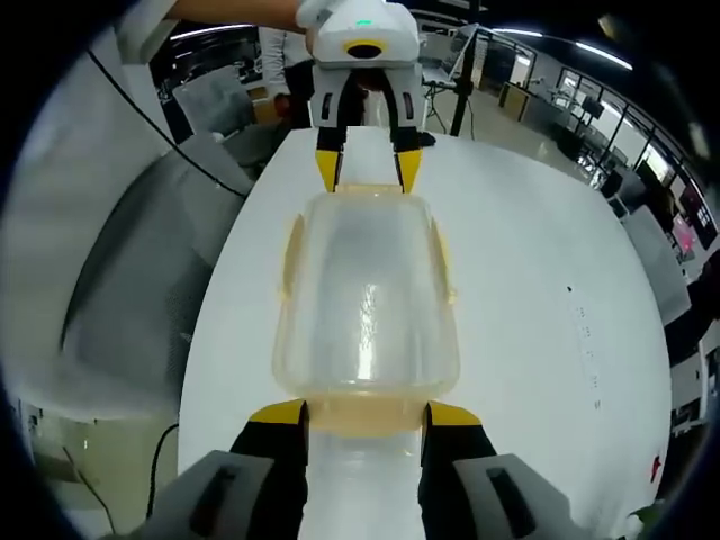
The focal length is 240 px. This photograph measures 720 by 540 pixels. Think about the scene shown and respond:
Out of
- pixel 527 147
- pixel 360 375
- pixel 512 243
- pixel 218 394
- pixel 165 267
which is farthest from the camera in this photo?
pixel 527 147

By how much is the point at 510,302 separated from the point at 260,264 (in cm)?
36.0

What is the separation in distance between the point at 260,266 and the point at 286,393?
6.99 inches

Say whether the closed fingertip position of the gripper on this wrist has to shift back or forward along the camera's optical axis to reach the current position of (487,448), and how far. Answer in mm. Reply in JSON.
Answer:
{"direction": "back", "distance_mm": 69}

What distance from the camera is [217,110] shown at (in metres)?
0.88

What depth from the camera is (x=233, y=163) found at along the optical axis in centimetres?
36.1

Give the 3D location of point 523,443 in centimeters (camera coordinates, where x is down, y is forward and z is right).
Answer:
(19.4, 19.3, 20.1)

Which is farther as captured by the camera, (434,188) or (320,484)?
(434,188)

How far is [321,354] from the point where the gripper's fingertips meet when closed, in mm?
60

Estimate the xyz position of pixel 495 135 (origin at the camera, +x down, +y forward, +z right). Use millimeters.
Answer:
(-2077, 2347, 1828)

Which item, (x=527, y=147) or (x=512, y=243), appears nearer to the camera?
(x=512, y=243)

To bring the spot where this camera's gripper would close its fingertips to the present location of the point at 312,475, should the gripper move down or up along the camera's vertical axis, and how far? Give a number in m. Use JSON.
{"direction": "down", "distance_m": 0.141}

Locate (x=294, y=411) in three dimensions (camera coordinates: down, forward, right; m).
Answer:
(0.055, 0.092, -0.030)

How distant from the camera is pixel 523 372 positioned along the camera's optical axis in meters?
0.24

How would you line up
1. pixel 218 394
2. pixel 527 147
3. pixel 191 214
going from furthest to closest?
pixel 527 147
pixel 191 214
pixel 218 394

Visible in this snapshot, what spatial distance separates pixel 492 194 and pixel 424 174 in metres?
0.15

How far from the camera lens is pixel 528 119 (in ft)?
9.27

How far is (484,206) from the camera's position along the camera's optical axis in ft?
1.27

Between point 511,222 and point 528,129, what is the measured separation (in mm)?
4740

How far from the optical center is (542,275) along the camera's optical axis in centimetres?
31.5

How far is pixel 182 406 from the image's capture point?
209 millimetres

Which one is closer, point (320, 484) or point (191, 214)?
point (320, 484)

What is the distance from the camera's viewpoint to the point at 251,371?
24.2 cm

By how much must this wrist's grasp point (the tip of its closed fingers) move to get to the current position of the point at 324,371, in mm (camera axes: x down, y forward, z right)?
(6, 37, -38)

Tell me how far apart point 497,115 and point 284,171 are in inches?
186.47

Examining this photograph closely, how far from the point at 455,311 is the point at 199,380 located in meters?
0.34

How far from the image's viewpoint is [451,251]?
0.33 m
